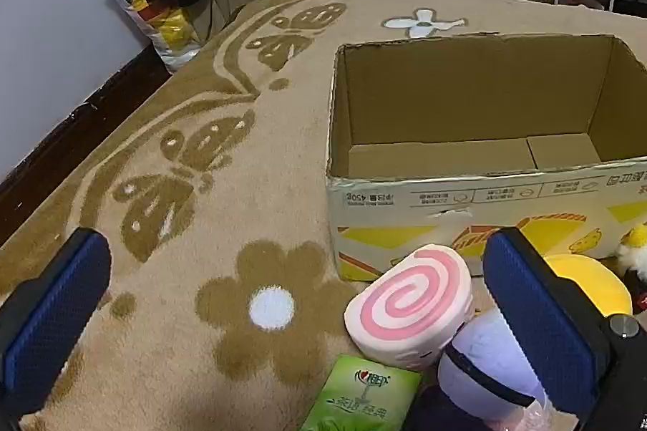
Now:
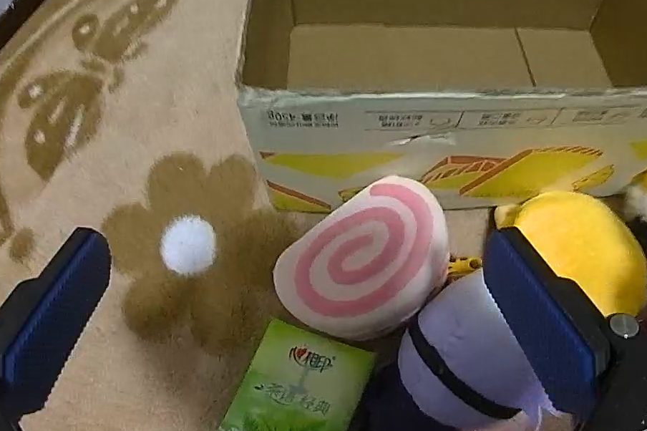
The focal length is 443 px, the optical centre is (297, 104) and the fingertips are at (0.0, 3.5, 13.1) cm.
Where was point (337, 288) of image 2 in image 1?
[391, 320]
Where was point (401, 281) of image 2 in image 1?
[439, 311]
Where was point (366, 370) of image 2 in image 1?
[414, 387]
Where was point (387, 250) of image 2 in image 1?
[428, 292]
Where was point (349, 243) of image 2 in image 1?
[399, 289]
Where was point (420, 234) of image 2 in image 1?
[451, 281]
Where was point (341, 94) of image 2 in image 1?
[396, 180]
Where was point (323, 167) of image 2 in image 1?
[381, 238]
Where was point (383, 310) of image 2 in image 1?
[426, 333]
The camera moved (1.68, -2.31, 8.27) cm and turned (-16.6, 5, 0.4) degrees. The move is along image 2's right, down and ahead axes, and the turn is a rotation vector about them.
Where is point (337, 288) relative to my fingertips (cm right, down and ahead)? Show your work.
Match in image 1: (391, 320)
Lens distortion: too large to triangulate
Estimated depth ≈ 16.9 cm
Right of the camera ≈ 1.6 cm
Down from the camera ≈ 7.5 cm
Offset = (right, down, depth) − fingertips = (1.6, 7.5, 16.9) − (0.0, 3.5, 13.1) = (1.6, 4.0, 3.8) cm
Is that point where the fingertips would close? no
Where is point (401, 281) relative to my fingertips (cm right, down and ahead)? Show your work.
Match in image 1: (439, 311)
Lens distortion: too large to triangulate
Estimated depth ≈ 16.2 cm
Right of the camera ≈ 4.1 cm
Down from the camera ≈ 7.0 cm
Offset = (right, down, depth) − fingertips = (4.1, 7.0, 16.2) − (0.0, 3.5, 13.1) = (4.1, 3.5, 3.1) cm
Is that point where the fingertips would close? no
